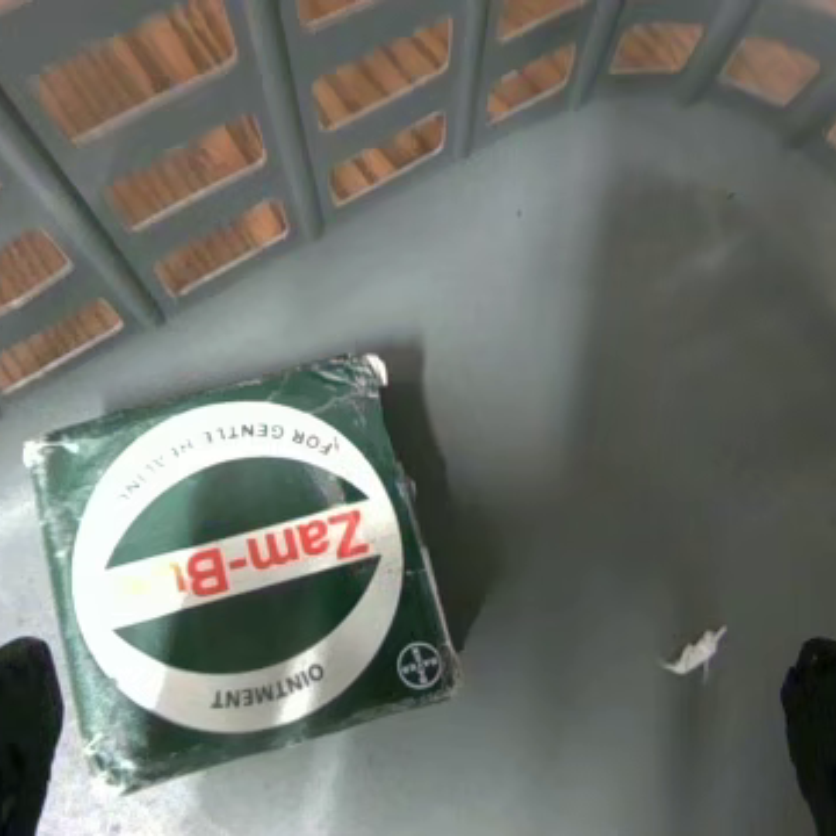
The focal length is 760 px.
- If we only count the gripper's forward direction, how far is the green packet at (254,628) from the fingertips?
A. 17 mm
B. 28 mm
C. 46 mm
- B
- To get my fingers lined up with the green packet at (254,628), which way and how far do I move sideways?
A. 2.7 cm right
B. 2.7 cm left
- B
